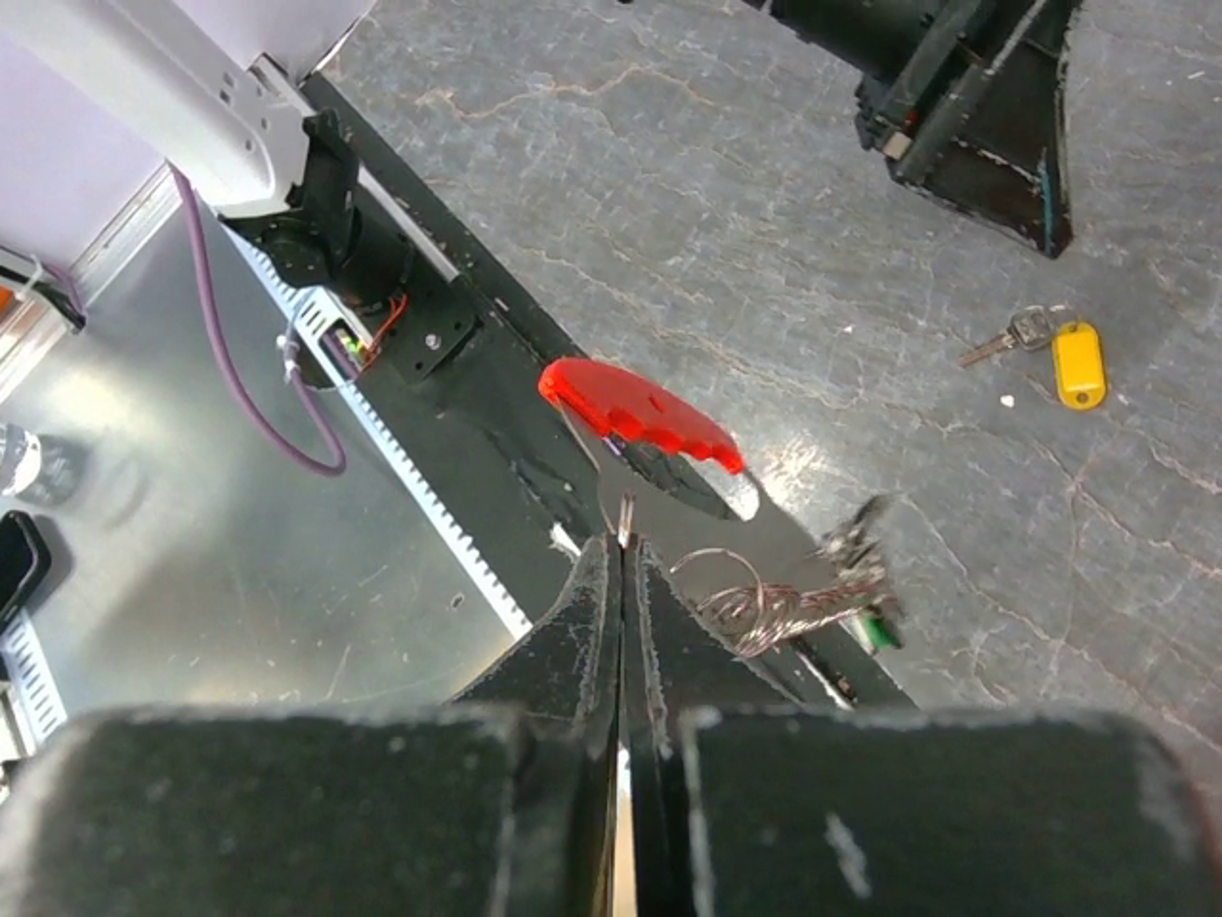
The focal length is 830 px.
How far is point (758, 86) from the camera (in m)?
0.557
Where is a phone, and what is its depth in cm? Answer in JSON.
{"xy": [4, 572], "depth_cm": 69.0}
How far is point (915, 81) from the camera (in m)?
0.307
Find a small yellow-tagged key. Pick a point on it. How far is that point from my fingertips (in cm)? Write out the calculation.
Where the fingertips would meet: pixel (622, 557), depth: about 14.9 cm
Small yellow-tagged key: pixel (1079, 358), depth: about 43.4 cm
Ahead = object depth - fingertip depth = 43.4 - 14.9 = 28.5 cm
Right of the fingertips: about 23.9 cm
Down from the fingertips: about -7.2 cm
Straight-line distance = sqrt(ahead^2 + right^2 + down^2) = sqrt(28.5^2 + 23.9^2 + (-7.2)^2) = 37.9 cm
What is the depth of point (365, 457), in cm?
59.6
